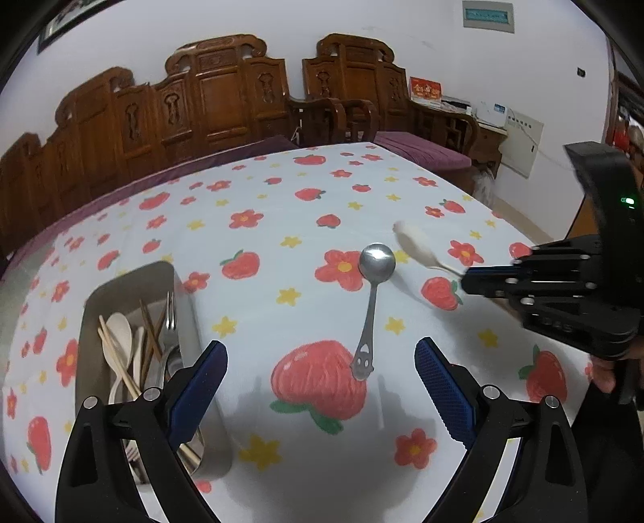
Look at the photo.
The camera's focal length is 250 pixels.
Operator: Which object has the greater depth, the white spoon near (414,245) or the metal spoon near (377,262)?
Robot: the metal spoon
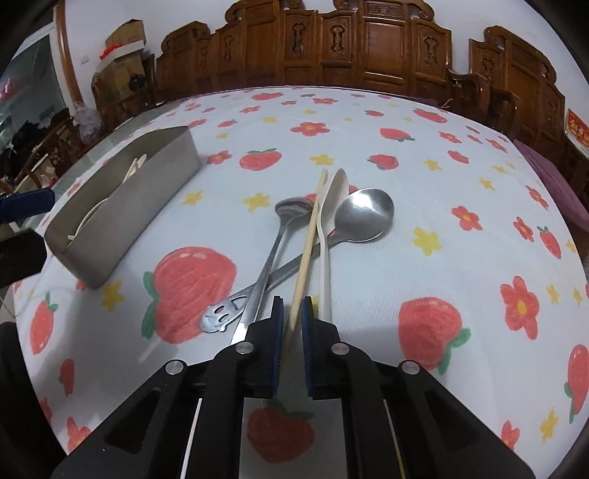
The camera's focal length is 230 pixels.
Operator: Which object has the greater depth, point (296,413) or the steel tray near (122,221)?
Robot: the steel tray near (122,221)
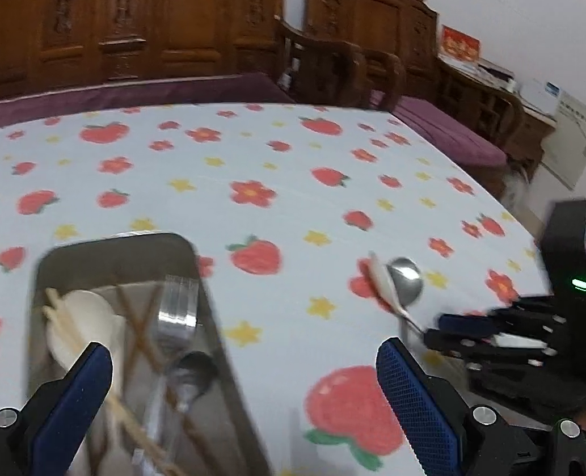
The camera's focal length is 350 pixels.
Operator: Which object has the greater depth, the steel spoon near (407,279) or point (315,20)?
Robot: point (315,20)
